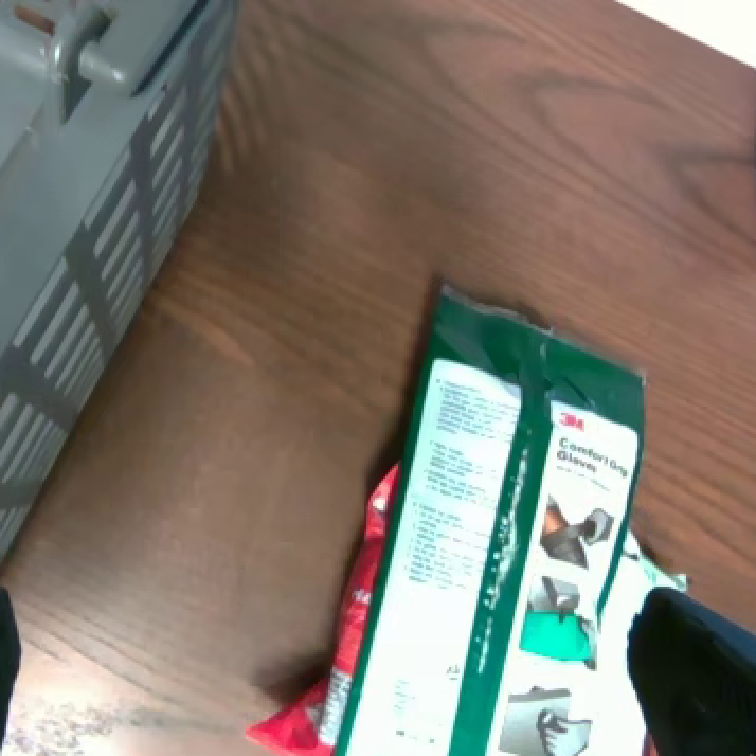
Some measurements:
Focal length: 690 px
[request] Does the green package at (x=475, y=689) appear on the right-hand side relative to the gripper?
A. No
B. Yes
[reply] B. Yes
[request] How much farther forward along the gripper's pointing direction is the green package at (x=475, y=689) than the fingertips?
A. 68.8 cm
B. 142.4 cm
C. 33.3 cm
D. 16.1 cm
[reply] D. 16.1 cm
